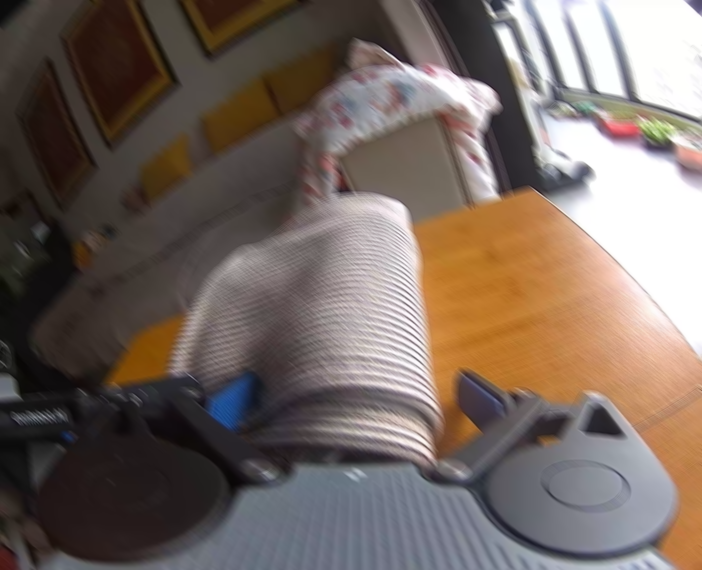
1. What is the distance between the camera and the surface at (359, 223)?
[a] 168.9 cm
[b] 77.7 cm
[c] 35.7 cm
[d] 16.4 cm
[d] 16.4 cm
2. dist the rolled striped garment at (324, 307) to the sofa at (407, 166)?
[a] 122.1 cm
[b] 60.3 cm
[b] 60.3 cm
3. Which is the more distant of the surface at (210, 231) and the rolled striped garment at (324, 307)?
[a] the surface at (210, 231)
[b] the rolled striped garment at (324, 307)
[a] the surface at (210, 231)
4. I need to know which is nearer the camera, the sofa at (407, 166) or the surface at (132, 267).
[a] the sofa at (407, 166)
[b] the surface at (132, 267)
[a] the sofa at (407, 166)
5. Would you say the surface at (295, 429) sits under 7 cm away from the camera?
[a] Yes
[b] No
[b] No
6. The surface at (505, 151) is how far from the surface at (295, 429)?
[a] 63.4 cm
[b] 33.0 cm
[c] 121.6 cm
[c] 121.6 cm
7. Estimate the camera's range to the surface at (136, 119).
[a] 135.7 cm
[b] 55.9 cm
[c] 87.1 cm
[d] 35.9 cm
[a] 135.7 cm
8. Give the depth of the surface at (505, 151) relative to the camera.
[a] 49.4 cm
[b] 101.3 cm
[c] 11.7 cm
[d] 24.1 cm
[b] 101.3 cm
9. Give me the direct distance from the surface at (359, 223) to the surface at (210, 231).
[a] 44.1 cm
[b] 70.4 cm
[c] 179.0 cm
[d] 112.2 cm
[d] 112.2 cm
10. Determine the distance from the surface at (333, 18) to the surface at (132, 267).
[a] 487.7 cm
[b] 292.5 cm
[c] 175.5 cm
[c] 175.5 cm
